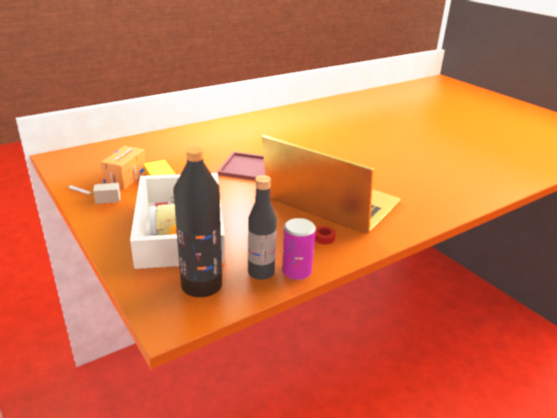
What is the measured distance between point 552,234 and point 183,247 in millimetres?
1898

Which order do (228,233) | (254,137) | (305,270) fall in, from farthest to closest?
(254,137), (228,233), (305,270)

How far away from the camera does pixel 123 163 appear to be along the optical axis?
1404mm

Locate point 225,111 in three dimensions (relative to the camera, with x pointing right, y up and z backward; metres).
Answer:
(-0.200, 0.368, -1.935)

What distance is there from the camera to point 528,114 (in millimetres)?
2078

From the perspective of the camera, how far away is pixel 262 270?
3.588ft

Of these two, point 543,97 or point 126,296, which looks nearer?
point 126,296

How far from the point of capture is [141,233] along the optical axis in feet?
3.871

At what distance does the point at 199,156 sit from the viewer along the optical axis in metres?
0.923

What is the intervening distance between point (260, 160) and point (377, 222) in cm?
47.6

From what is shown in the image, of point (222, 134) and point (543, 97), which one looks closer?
point (222, 134)

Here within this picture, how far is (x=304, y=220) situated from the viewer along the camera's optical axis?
1090 millimetres

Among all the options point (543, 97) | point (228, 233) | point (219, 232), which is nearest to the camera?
point (219, 232)

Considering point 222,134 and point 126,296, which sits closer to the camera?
point 126,296

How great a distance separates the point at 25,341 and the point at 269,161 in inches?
60.07

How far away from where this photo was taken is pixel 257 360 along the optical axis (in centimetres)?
213.4

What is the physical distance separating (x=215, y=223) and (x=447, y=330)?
169.9 centimetres

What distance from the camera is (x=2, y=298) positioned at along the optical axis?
241.2 cm

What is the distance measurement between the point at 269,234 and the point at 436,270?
6.199 feet

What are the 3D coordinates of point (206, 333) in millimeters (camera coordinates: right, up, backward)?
(-136, -235, -964)

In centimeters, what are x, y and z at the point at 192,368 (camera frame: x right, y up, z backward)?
(-35.1, -65.3, -208.6)

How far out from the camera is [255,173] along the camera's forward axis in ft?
5.032

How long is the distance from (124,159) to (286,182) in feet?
1.530
